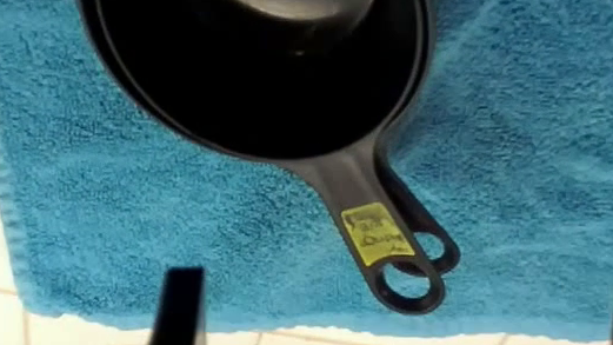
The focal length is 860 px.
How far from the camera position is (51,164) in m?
0.318

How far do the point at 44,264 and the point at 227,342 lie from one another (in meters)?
0.095

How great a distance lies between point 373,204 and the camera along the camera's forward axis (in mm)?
261

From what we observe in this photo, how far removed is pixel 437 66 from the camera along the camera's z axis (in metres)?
0.278

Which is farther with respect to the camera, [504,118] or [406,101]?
[504,118]

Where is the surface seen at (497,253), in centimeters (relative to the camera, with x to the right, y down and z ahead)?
(7.4, 3.2, 34.4)

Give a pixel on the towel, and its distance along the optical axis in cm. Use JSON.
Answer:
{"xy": [612, 61], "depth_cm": 27.6}

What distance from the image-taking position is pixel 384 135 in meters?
0.257

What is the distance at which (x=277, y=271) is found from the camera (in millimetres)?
346

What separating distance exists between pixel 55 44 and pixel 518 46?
0.148m

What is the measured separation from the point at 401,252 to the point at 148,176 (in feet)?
0.343

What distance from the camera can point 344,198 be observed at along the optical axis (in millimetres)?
262

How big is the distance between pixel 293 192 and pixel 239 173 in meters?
0.021

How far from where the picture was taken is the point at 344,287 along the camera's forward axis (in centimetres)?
36.4

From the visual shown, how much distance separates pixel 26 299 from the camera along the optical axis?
380 mm

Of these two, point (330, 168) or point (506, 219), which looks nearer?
point (330, 168)

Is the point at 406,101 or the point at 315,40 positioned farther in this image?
the point at 315,40

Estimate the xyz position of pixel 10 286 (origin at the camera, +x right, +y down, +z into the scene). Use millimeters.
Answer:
(-134, 52, 381)
